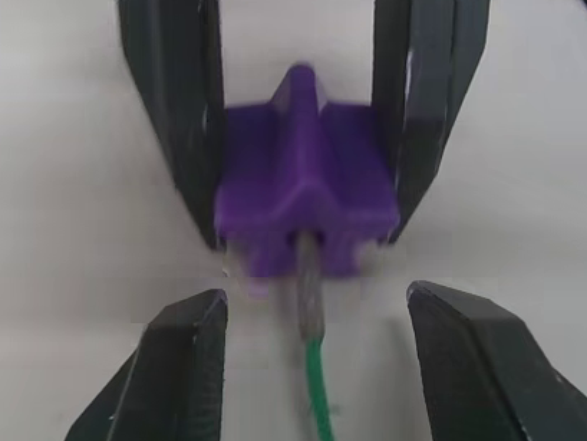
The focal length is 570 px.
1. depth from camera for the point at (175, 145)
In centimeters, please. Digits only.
9.5
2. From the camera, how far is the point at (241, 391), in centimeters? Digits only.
9.7
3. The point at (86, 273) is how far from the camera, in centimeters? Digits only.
10.9
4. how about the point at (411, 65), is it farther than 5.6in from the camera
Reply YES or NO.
NO
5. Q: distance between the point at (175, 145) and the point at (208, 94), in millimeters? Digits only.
10
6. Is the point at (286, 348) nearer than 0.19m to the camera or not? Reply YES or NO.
YES
